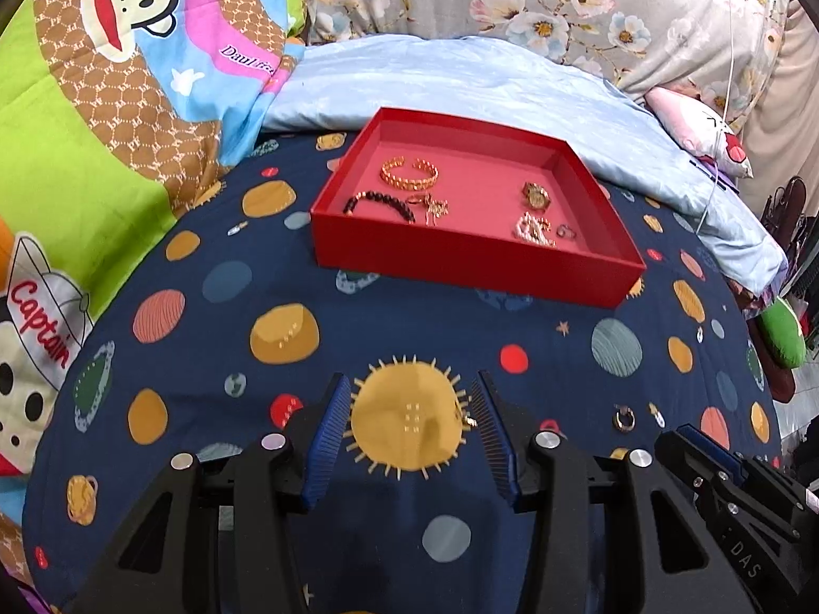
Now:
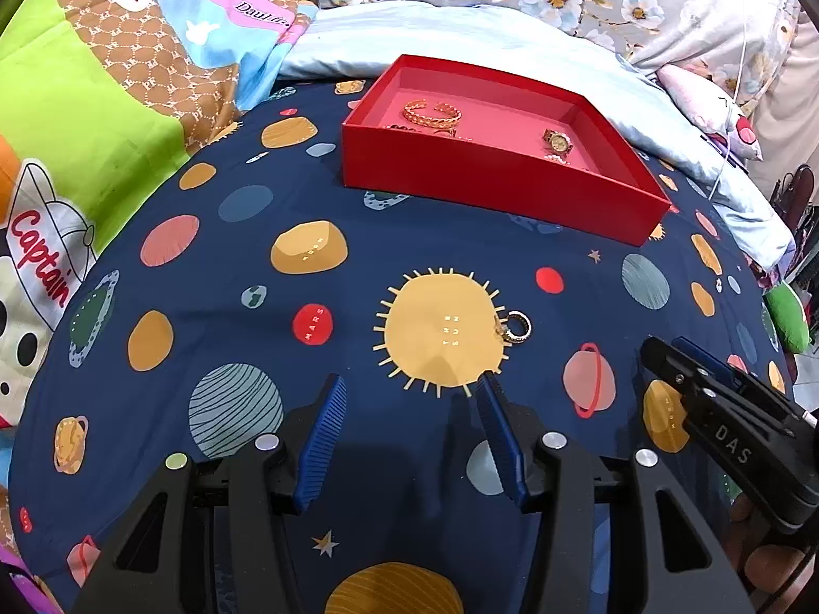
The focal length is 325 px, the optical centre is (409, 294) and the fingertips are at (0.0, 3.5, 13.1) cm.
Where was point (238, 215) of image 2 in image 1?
[220, 295]
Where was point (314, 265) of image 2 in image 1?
[288, 354]
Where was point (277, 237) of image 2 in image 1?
[255, 320]
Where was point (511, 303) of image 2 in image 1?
[471, 387]
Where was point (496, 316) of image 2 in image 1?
[456, 402]
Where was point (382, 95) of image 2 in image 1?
[356, 161]
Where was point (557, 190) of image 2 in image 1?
[526, 267]
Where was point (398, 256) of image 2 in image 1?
[365, 344]
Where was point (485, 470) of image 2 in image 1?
[438, 540]
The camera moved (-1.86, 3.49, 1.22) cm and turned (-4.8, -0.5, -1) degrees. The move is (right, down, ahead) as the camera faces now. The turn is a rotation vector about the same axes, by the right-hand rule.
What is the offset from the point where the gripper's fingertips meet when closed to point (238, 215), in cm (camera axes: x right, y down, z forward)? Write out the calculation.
Match in image 1: (220, 295)
Lens distortion: too large to triangulate
Estimated depth: about 19.4 cm
Right of the camera: about -11.6 cm
Down from the camera: about -5.3 cm
Offset = (right, down, depth) - fingertips = (-11.6, -5.3, 19.4) - (0.0, 3.5, 13.1) = (-11.6, -8.8, 6.3) cm
Is that point where the fingertips would close? no
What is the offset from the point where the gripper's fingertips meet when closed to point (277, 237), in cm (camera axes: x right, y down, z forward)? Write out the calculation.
Match in image 1: (255, 320)
Lens distortion: too large to triangulate
Estimated depth: about 18.5 cm
Right of the camera: about -8.1 cm
Down from the camera: about -3.5 cm
Offset = (right, down, depth) - fingertips = (-8.1, -3.5, 18.5) - (0.0, 3.5, 13.1) = (-8.1, -7.0, 5.4) cm
Is that point where the fingertips would close? no
